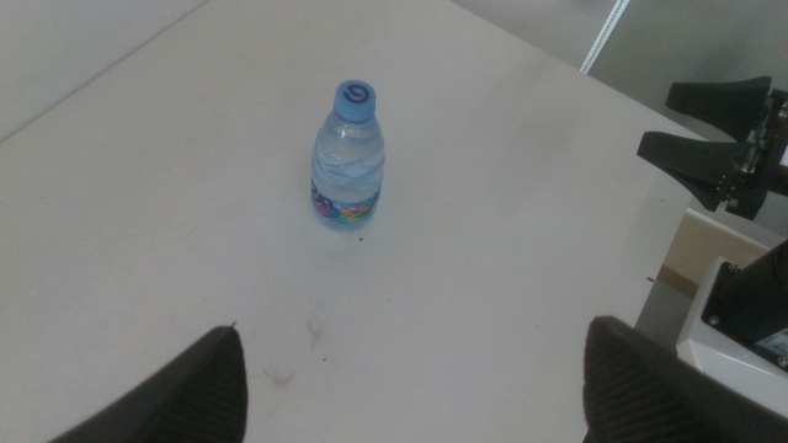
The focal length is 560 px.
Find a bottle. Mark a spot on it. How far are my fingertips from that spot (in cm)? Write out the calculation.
Where the fingertips would meet: pixel (412, 367), depth ≈ 11.9 cm
Bottle: pixel (349, 158), depth ≈ 46.2 cm
Forward = object depth − fingertip depth = 46.2 − 11.9 = 34.3 cm
Right of the fingertips ≈ -4.1 cm
Down from the fingertips ≈ -8.4 cm
Total distance = √(forward² + right² + down²) = √(34.3² + (-4.1)² + (-8.4)²) = 35.6 cm
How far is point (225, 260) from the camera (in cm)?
52.3
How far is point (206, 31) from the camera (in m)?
0.683
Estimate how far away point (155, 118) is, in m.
0.607
